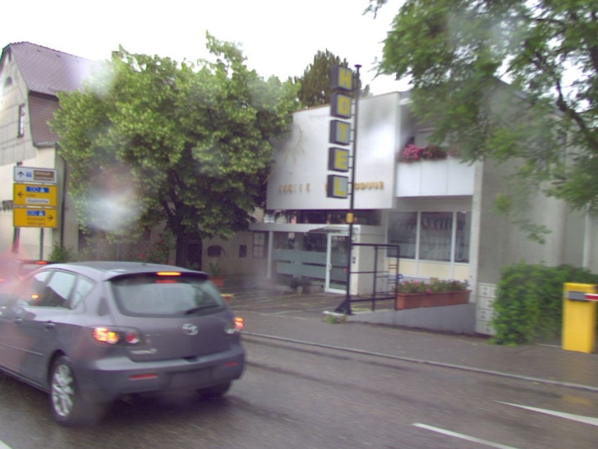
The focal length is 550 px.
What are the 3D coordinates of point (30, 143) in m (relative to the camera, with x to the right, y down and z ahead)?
(-13.75, -4.03, 28.96)

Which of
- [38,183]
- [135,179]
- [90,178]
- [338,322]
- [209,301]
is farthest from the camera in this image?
[38,183]

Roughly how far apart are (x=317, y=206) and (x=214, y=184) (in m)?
4.07

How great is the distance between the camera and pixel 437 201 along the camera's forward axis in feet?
63.4

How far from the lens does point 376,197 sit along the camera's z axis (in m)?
19.4

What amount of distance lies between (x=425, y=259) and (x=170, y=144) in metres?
10.1

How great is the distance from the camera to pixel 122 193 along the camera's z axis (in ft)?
68.2

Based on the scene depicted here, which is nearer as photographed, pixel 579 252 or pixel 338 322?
pixel 338 322

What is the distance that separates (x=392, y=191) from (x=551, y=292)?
940cm

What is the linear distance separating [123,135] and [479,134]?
464 inches

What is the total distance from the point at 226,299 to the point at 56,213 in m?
22.8

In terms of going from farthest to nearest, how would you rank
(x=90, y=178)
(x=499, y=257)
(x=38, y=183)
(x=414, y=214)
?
(x=38, y=183), (x=414, y=214), (x=90, y=178), (x=499, y=257)

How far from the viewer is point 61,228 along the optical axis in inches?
1034

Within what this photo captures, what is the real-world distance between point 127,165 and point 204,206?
3484mm

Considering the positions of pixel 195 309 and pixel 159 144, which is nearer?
pixel 195 309

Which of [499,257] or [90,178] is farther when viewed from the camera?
[90,178]

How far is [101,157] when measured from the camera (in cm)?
2156

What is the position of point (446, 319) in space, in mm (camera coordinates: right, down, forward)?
(4154, 2593, 15258)

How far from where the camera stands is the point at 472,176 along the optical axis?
16.9 m

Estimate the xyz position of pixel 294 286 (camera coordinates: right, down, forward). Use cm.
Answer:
(-17, 229, 2093)

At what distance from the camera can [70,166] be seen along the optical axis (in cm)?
2400

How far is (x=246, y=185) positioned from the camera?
22.5 meters

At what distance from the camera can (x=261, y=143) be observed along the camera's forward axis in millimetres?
21830
